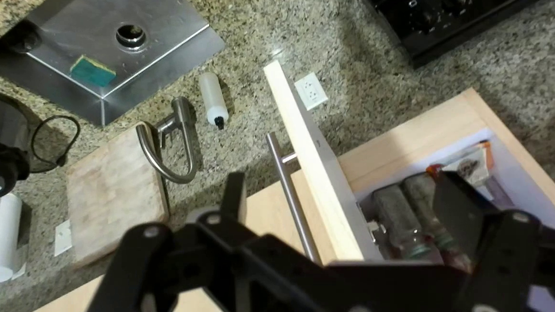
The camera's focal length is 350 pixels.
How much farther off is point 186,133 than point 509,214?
101.5 cm

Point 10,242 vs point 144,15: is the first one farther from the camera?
yep

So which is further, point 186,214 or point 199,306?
point 186,214

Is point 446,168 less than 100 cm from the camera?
yep

